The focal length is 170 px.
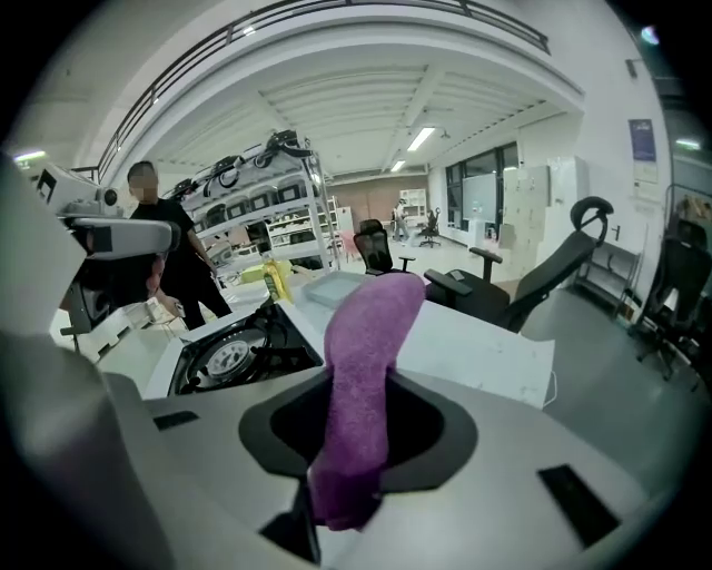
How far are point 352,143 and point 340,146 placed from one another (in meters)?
0.29

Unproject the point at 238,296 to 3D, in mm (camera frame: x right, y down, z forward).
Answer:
(-1470, 119, 1761)

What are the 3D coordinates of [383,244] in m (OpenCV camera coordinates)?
(0.291, -0.557, 2.158)

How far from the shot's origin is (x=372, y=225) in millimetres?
2030

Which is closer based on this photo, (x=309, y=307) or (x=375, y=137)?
(x=309, y=307)

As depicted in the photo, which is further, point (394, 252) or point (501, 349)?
point (394, 252)

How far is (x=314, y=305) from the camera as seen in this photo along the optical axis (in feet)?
1.55

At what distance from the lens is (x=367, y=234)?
2.02 m

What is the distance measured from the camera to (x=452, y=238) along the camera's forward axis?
4.96m

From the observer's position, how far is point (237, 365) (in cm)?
18.0

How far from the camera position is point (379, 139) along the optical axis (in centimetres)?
301.8

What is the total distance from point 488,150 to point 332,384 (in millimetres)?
5059

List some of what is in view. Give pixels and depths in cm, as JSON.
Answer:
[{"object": "cloth", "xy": [362, 367], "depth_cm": 8.8}]

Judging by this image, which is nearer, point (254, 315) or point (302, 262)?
point (254, 315)

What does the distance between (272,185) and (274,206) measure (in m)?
0.34

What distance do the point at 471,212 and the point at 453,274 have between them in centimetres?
431.8

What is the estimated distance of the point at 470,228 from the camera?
3541mm

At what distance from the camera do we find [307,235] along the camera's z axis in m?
2.00
